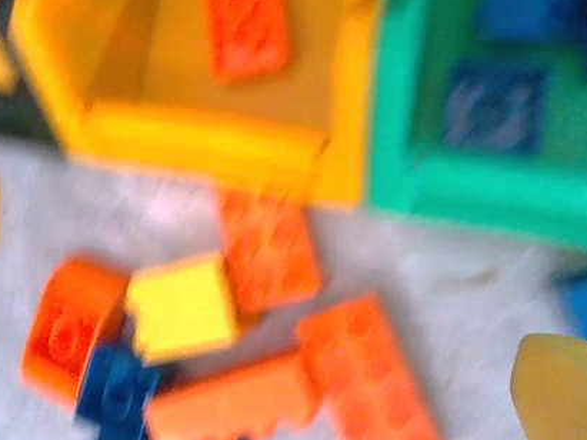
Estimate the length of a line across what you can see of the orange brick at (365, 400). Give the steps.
Real size ≈ 3.1 cm
Opposite edges: (333, 415), (413, 380)
Size in pixels = √((413 - 333)² + (415 - 380)²) = 87 px
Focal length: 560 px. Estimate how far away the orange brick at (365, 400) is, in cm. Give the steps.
Depth = focal length · real size / size in pixels = 560 · 3.1 / 87 = 20.0 cm
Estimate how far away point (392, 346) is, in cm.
19.4
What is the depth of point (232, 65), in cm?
23.2
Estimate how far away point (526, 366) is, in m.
0.091
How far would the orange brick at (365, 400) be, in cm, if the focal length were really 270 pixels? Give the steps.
Depth = focal length · real size / size in pixels = 270 · 3.1 / 87 = 9.6 cm
